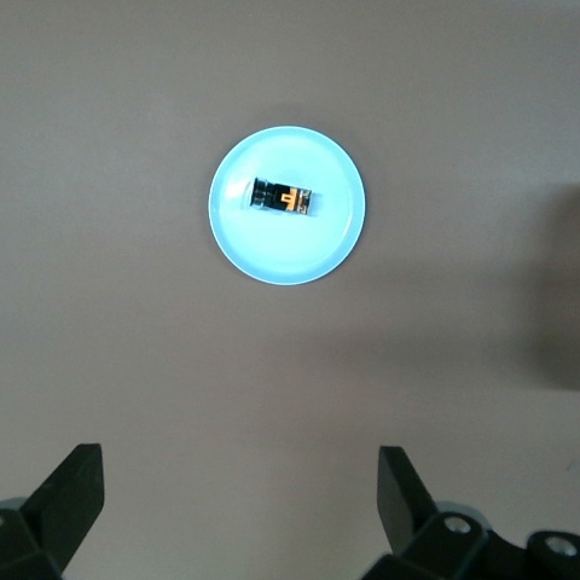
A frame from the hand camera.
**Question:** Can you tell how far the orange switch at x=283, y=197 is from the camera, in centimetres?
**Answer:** 53.4 cm.

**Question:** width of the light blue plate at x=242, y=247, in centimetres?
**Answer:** 18.7 cm.

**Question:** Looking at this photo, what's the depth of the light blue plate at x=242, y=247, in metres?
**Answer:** 0.578 m.

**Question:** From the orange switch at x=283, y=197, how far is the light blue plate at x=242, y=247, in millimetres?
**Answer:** 84 mm.

